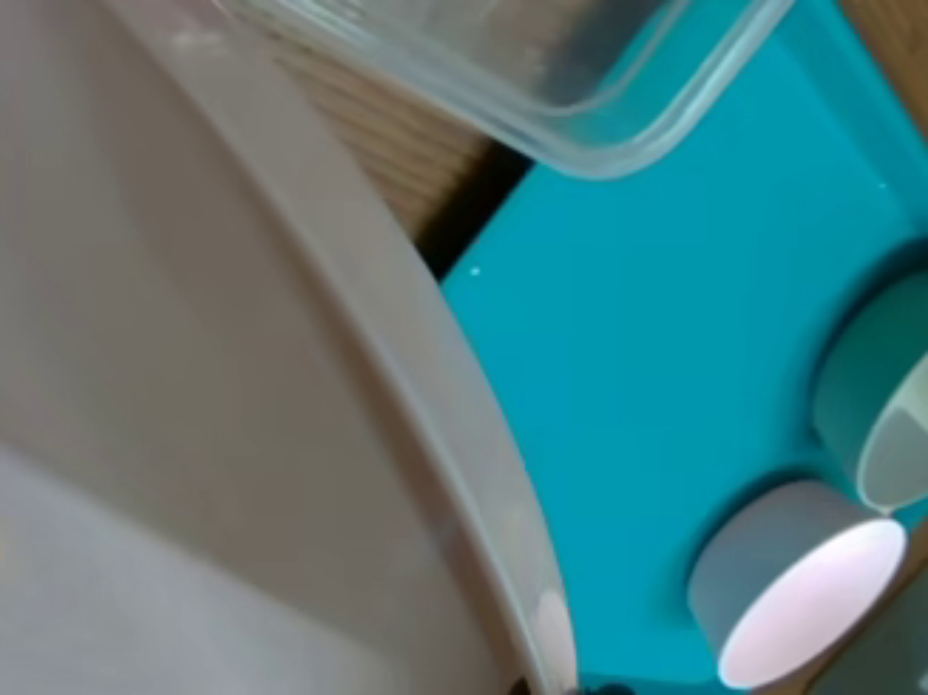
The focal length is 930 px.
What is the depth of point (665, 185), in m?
0.307
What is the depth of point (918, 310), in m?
0.389
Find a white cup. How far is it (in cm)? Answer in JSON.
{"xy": [801, 560], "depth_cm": 43.2}
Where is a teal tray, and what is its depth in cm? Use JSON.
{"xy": [656, 287], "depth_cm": 33.4}
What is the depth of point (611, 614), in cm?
46.1
